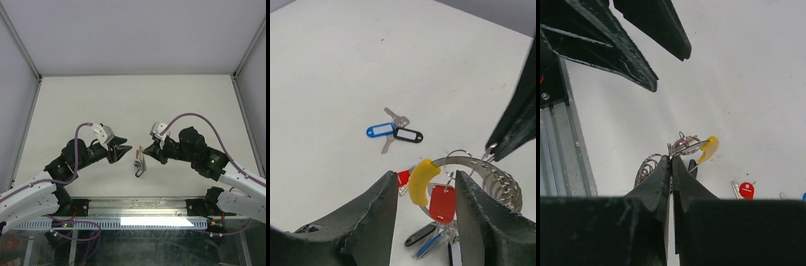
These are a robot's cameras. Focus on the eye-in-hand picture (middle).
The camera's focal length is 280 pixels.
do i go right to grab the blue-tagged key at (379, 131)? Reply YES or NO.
NO

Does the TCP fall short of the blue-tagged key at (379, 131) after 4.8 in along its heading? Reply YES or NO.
YES

